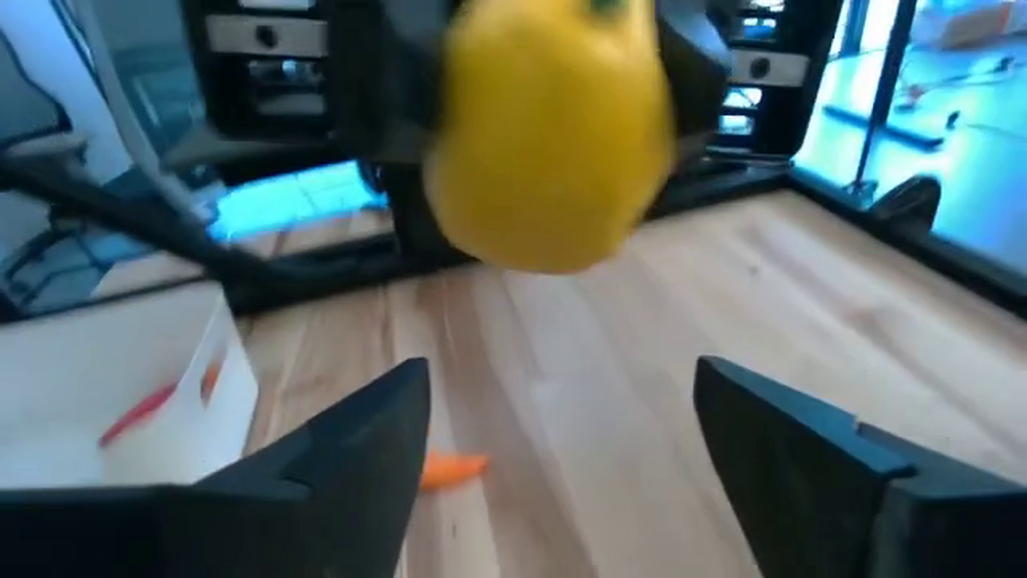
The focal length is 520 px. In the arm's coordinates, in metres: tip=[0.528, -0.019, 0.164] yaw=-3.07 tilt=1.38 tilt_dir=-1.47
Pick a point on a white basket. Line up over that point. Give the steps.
White basket: at (90, 358)
Where the gripper would land: below the picture
Offset right in the picture ≈ -0.328 m
Offset up in the picture ≈ 0.193 m
Picture right, in the arm's axes = (cos(yaw), sin(yaw)) = (cos(-3.07), sin(-3.07)) = (-0.997, -0.072)
Picture up, in the arm's axes = (-sin(yaw), cos(yaw)) = (0.072, -0.997)
Move = offset right * picture right + offset up * picture up = -0.328 * (-0.997, -0.072) + 0.193 * (0.072, -0.997) = (0.341, -0.169) m
Target = tip + move = (0.528, -0.019) + (0.341, -0.169) = (0.869, -0.188) m
Length of the move = sqrt(0.341^2 + (-0.169)^2) = 0.381 m
Lined up before moving (within 0.02 m)? 0.381 >= 0.02, so no
